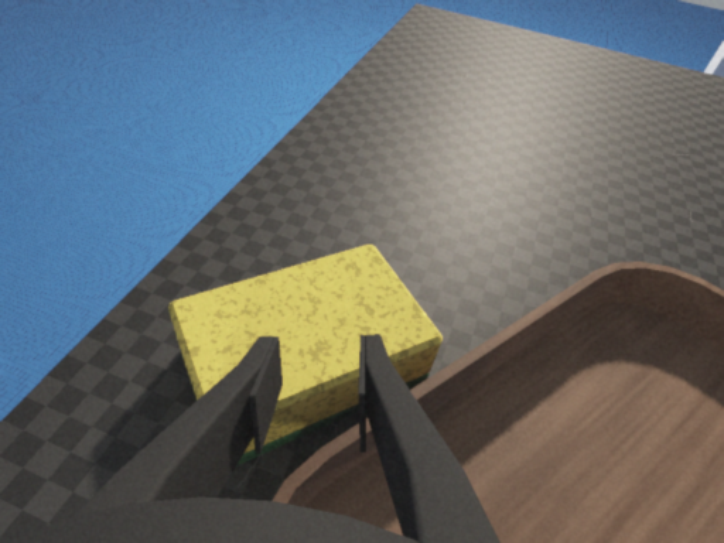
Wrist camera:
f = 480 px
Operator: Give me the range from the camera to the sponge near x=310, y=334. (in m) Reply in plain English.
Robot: 0.172 meters or so.
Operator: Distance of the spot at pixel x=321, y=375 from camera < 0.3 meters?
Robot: yes
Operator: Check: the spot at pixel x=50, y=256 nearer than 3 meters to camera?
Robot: yes
